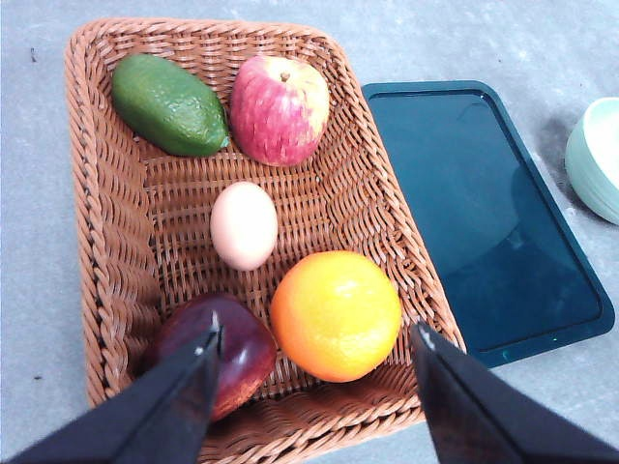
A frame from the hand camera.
<question>Suppose a toss meant for the green fruit @ [162, 101] hit the apple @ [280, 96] instead. Did it go wide to the left or right of the target, as seen by the camera?</question>
<answer>right</answer>
<question>If a tool must reach the apple from the side not facing the green fruit @ [162, 101], is that left or right, from the camera's view?</question>
<answer>right</answer>
